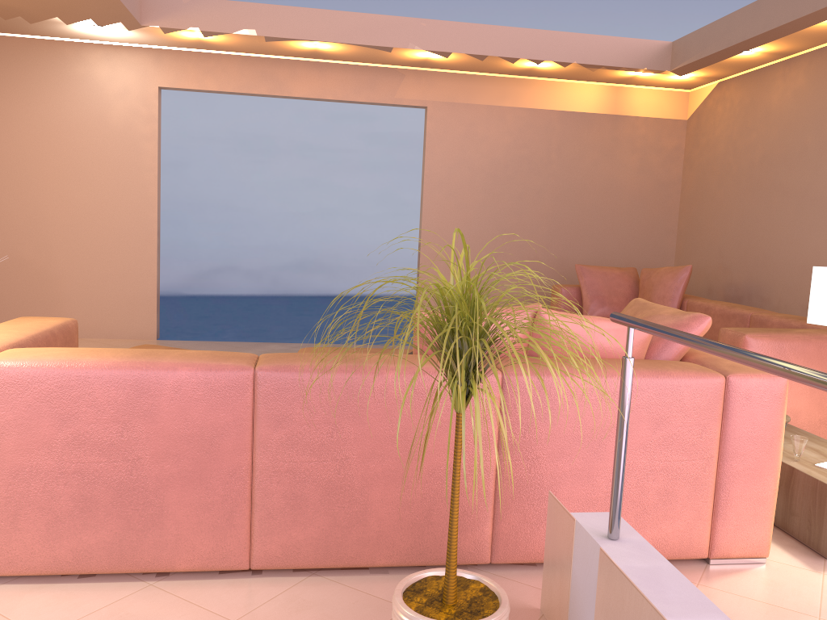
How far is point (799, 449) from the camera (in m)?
2.708
